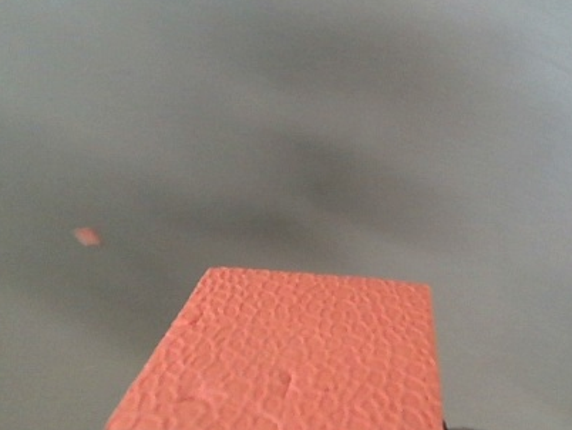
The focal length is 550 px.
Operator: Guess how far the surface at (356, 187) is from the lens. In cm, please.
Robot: 29.7 centimetres.
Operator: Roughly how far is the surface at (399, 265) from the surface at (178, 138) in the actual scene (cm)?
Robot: Estimated: 14.6 centimetres.
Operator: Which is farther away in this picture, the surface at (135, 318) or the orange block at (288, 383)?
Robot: The surface at (135, 318) is deeper.
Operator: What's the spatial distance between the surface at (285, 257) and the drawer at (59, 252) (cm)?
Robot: I don't see any drawer in this image.
